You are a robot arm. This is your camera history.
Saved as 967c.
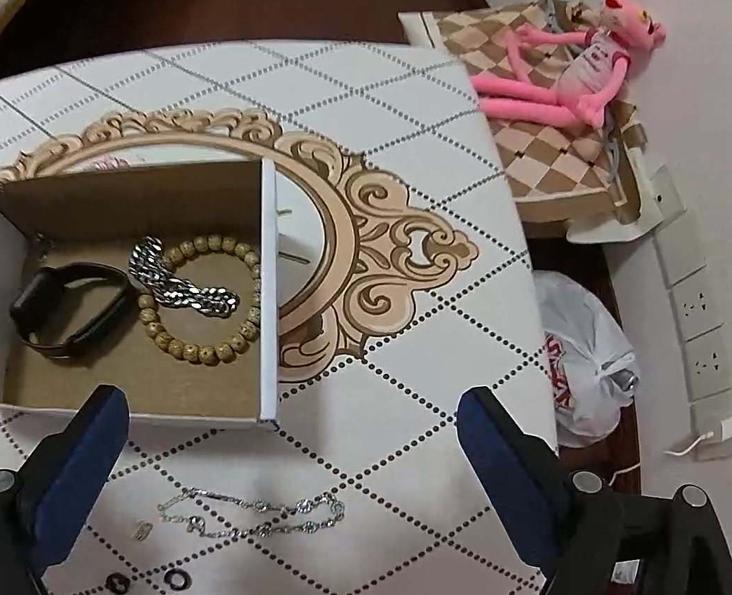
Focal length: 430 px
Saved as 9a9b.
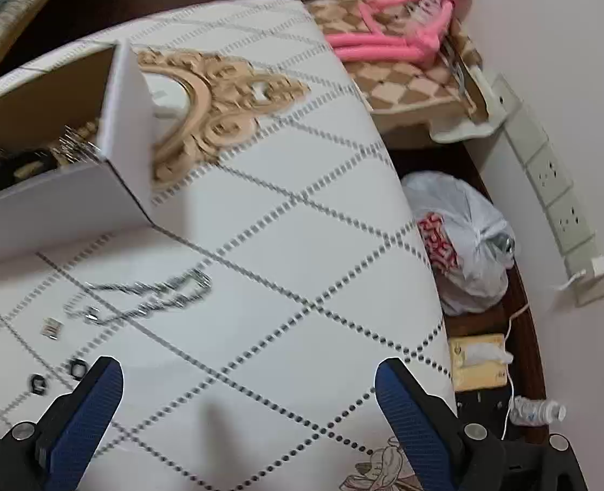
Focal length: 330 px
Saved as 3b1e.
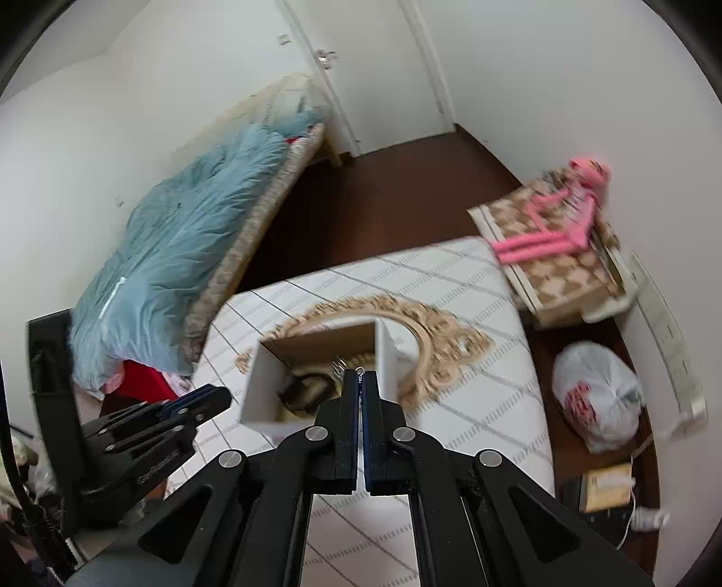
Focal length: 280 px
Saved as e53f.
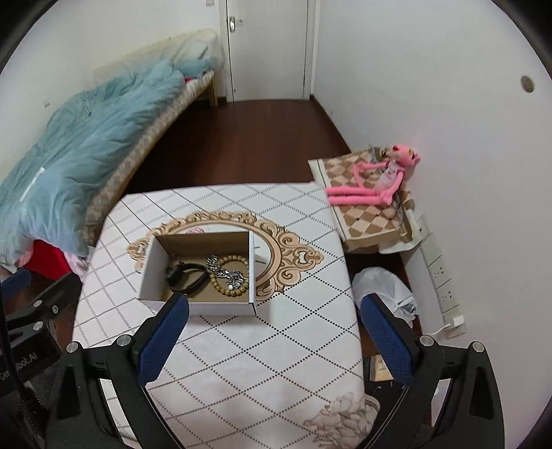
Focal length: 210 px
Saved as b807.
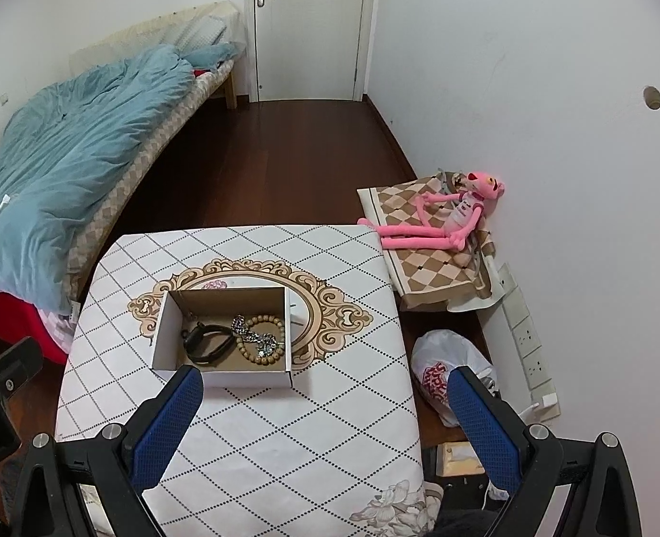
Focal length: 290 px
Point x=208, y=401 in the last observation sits 34.6 cm from the camera.
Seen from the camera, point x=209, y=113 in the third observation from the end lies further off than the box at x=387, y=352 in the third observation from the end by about 143.3 cm.
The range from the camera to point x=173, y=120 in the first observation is 27.6 cm.
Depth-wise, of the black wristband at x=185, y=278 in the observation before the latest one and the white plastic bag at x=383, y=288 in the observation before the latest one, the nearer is the black wristband.
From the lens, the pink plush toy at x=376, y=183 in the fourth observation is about 76.7 cm away.
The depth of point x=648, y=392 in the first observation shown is 60.6 cm.
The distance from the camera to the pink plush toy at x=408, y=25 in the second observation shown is 58.8 cm.
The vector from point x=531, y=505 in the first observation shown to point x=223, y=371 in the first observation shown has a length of 18.0 cm.
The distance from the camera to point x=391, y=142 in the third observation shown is 208.6 cm.
